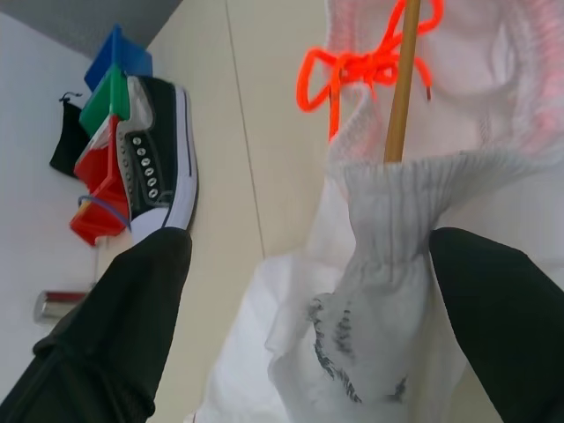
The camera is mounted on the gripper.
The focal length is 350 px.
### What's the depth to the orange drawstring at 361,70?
6.1 inches

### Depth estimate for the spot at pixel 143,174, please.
17.1 inches

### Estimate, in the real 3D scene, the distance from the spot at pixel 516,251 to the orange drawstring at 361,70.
4.2 inches

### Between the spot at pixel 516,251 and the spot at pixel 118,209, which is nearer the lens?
The spot at pixel 516,251

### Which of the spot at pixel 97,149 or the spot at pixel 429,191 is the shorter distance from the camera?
The spot at pixel 429,191

